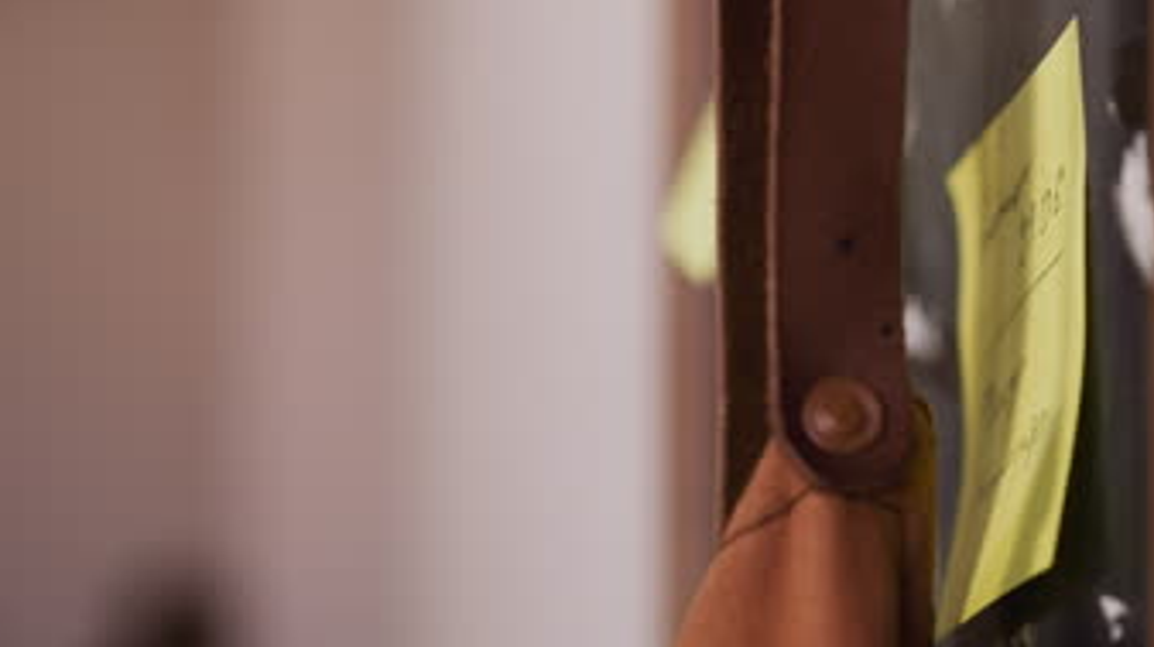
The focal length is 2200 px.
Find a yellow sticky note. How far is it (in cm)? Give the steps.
Position in the image: (1022, 330)
Edge pixels: (987, 604), (1076, 22)
Size in the image = √((1076 − 987)² + (604 − 22)²) = 589 px
True size ≈ 8.3 cm
Depth = focal length × true size / size in the image = 2200 × 8.3 / 589 = 31.0 cm
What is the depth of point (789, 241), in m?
0.283
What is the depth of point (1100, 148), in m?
0.283
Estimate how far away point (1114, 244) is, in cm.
27.9
